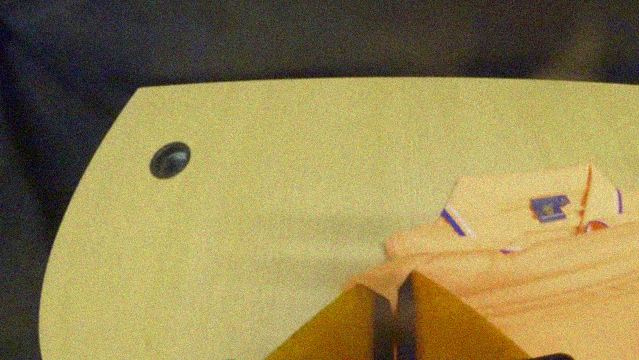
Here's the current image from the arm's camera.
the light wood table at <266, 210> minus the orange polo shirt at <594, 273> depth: 19 centimeters
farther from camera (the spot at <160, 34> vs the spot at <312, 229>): The spot at <160, 34>
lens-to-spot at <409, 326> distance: 10 centimeters
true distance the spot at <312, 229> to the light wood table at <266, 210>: 6 centimeters
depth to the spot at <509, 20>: 35 centimeters
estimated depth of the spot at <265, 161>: 39 centimeters
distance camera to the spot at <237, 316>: 28 centimeters
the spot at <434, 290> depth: 12 centimeters
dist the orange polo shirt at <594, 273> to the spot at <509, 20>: 38 centimeters
